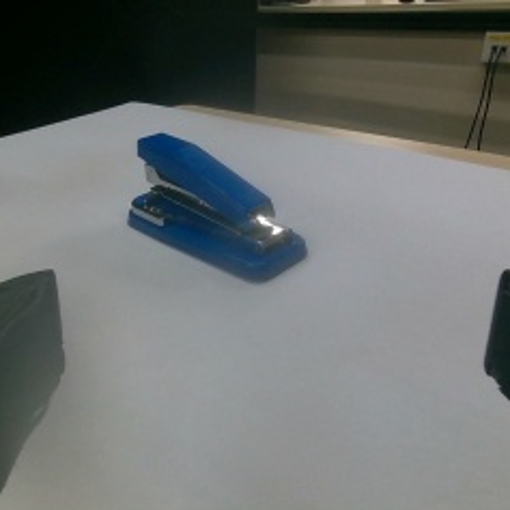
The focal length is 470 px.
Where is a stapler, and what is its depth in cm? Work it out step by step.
Pixel: (203, 209)
Edges: (193, 255), (234, 172)
Apparent size = sqrt((234 - 193)^2 + (255 - 172)^2) = 93 px
Real size: about 5.8 cm
Distance from the camera = focal length * real size / apparent size = 470 * 5.8 / 93 = 29.3 cm
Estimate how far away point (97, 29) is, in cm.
100.5
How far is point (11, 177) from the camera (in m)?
0.451
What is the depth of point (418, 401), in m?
0.188
